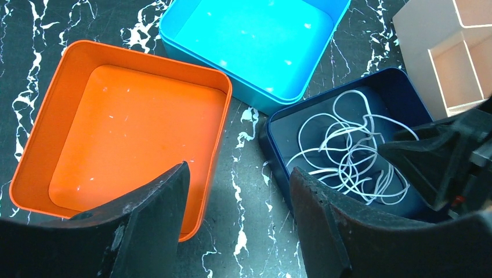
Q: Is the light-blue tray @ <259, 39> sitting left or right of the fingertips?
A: I'm going with right.
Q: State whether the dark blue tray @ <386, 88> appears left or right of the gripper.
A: I'm going with right.
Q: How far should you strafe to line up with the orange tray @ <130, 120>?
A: My estimate is 13.5 cm left.
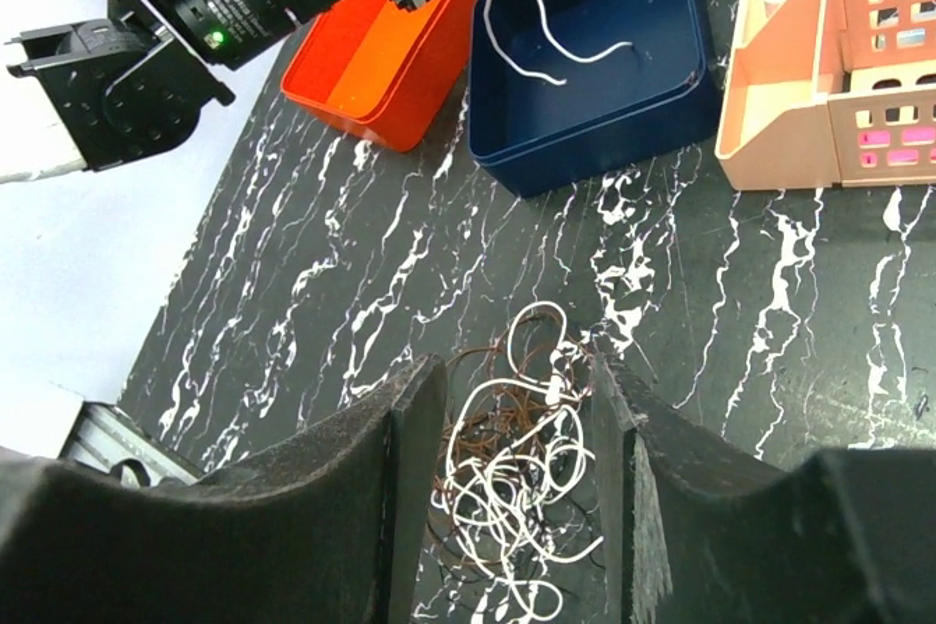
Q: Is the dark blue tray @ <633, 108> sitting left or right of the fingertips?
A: I'm going with right.
